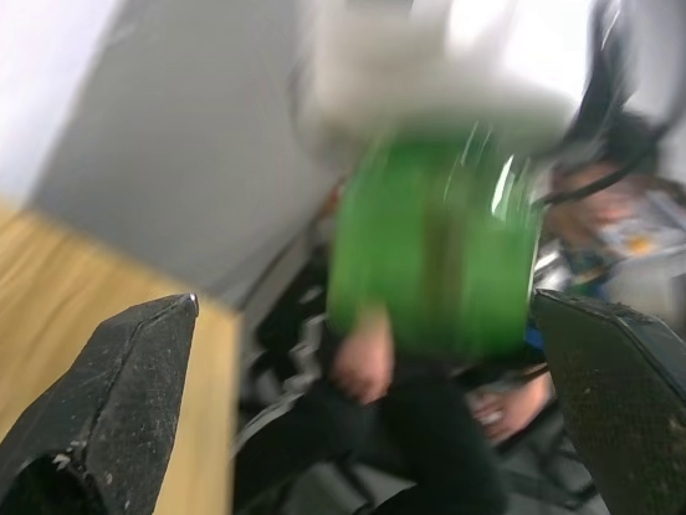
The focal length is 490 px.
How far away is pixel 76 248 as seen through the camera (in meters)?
0.474

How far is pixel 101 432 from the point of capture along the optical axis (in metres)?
0.059

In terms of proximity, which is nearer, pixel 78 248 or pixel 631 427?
pixel 631 427

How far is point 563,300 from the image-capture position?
9.7 centimetres

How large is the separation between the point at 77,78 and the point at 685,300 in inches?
24.42

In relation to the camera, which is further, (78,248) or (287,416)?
(287,416)

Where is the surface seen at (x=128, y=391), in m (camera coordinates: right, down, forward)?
(-0.030, 0.019, 0.068)

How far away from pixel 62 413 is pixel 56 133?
64.6cm

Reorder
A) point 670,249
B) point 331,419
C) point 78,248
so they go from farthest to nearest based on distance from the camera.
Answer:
point 331,419
point 78,248
point 670,249

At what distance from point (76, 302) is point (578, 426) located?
1.410 ft

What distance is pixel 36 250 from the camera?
437 millimetres

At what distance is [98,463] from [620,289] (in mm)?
343

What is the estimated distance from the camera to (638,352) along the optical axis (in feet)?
0.244

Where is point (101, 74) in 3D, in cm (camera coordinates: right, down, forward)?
(-31.6, -24.0, 63.0)

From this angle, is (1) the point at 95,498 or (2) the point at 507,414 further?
(2) the point at 507,414

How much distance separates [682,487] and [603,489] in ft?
0.057

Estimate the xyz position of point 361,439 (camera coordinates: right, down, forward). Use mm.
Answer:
(30, 321, 867)

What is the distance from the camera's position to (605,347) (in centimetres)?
8.2

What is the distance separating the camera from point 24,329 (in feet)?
1.182

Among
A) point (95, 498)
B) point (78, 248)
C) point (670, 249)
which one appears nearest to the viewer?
point (95, 498)

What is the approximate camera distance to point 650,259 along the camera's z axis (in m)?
0.329

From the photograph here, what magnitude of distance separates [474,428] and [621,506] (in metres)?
0.904

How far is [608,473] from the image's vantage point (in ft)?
0.256
